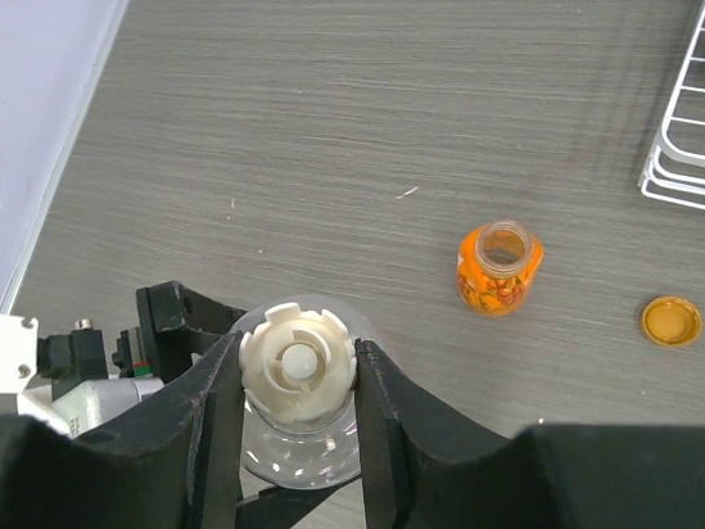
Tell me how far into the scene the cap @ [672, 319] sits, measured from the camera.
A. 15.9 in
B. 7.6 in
A
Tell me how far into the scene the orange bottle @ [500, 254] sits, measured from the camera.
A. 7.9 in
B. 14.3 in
B
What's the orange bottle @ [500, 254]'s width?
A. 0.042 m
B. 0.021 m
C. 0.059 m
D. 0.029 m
C
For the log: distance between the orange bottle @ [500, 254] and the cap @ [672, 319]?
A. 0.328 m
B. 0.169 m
B
